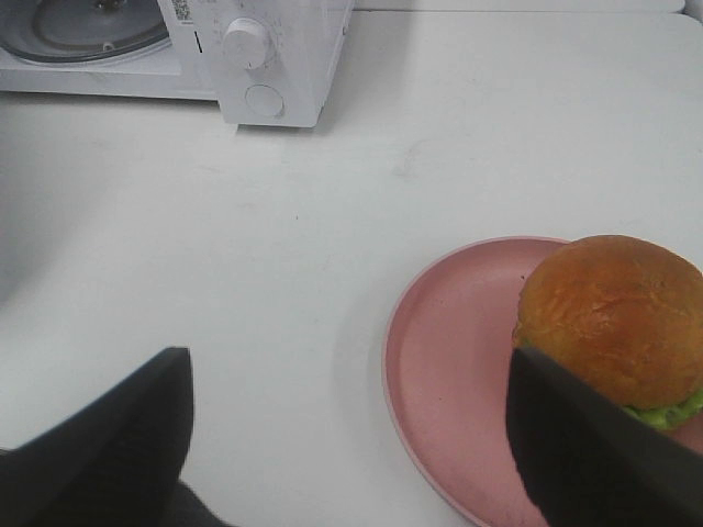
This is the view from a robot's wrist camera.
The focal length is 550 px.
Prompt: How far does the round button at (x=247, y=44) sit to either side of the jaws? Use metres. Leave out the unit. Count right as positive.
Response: -0.076

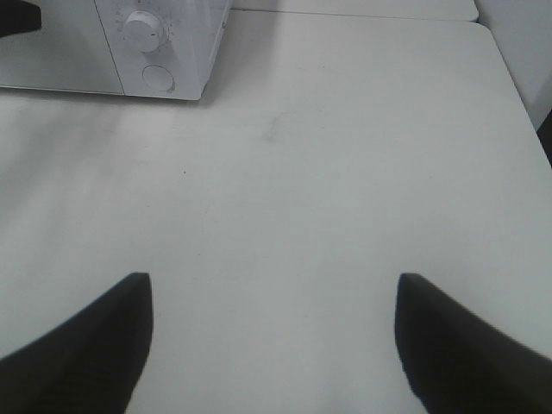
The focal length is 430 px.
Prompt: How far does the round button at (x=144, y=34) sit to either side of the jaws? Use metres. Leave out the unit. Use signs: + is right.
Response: -0.125

